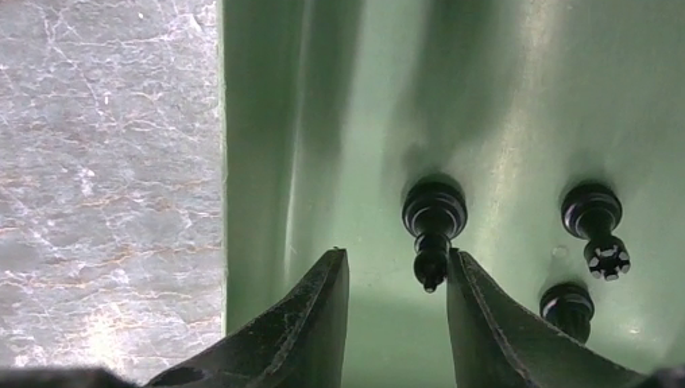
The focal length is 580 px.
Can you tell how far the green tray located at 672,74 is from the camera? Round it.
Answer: 0.14 m
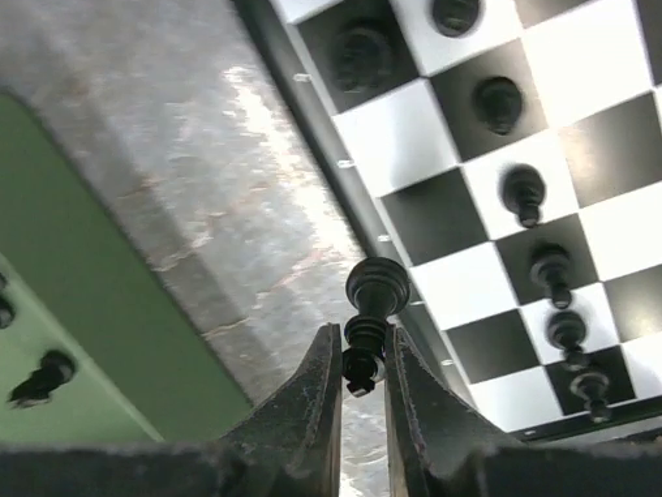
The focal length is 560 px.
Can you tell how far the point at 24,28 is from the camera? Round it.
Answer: 0.21 m
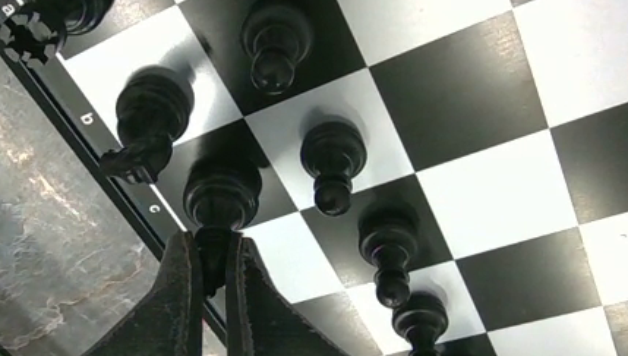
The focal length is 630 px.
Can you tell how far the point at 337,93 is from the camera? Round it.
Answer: 0.15 m
